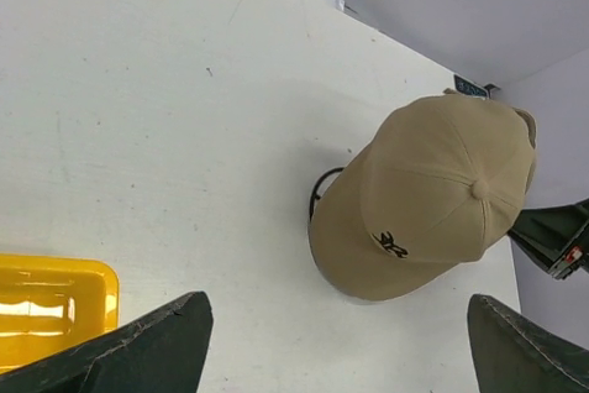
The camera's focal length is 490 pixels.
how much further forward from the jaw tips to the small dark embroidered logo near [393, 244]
Roughly 0.230 m.
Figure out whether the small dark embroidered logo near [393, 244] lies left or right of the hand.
Right.
